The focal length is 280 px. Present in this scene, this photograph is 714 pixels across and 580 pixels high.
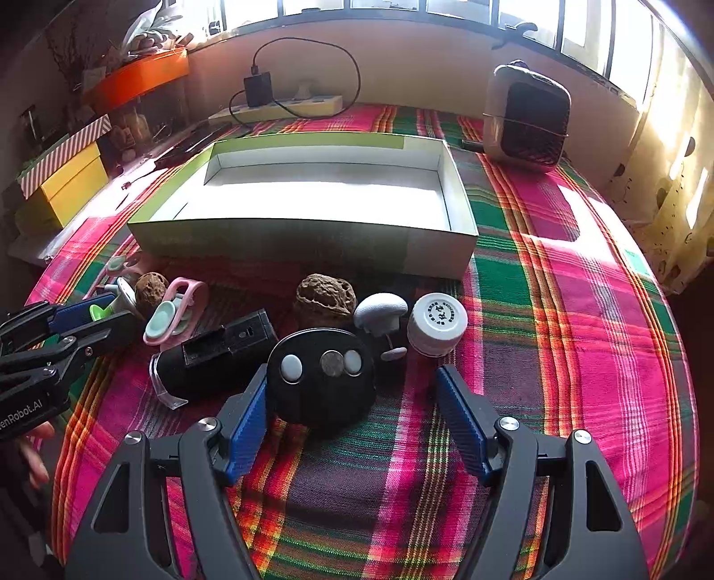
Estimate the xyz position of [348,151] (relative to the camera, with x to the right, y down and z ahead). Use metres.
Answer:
(-0.007, -0.143, 0.239)

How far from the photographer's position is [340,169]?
0.787 feet

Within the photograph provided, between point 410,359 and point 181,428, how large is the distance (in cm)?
11.9

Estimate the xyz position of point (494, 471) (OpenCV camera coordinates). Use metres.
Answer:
(0.038, 0.047, 0.057)

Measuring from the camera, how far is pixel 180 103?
0.417 m

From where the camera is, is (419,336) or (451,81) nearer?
(419,336)

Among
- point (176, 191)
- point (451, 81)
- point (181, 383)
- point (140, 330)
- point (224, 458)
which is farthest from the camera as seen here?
point (451, 81)

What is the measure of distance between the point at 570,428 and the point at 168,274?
26.8 cm

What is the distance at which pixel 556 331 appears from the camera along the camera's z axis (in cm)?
13.4

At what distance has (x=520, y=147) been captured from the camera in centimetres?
24.3

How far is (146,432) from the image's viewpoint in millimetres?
98

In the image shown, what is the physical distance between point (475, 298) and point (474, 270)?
2.3cm

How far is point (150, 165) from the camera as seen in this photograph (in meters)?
0.319

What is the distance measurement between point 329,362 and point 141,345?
4.85 inches

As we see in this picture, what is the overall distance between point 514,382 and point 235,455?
12.7 centimetres

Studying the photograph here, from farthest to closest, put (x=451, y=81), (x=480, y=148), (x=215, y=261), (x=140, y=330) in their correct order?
(x=451, y=81) → (x=480, y=148) → (x=215, y=261) → (x=140, y=330)

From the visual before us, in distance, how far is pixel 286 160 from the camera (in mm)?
252

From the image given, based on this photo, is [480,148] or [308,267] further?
[480,148]

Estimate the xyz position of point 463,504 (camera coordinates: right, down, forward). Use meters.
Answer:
(0.045, 0.085, 0.084)

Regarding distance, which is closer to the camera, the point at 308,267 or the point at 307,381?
the point at 307,381

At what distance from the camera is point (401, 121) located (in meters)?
0.367

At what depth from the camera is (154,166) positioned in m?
0.310
